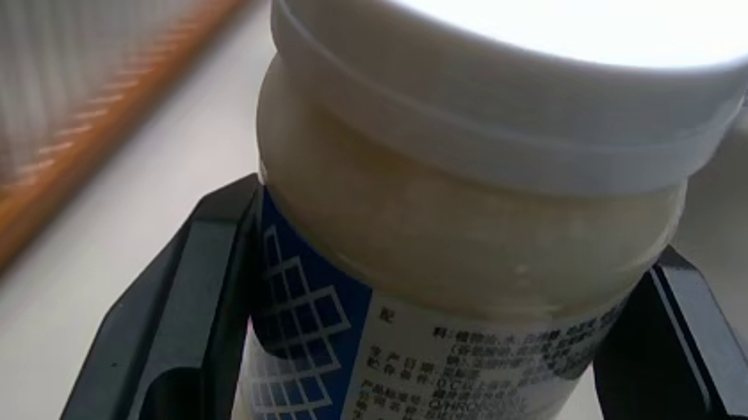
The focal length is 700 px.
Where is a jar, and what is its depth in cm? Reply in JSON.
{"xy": [513, 63], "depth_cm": 5.7}
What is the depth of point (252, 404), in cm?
10.8
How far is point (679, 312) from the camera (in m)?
0.079
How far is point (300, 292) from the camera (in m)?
0.080
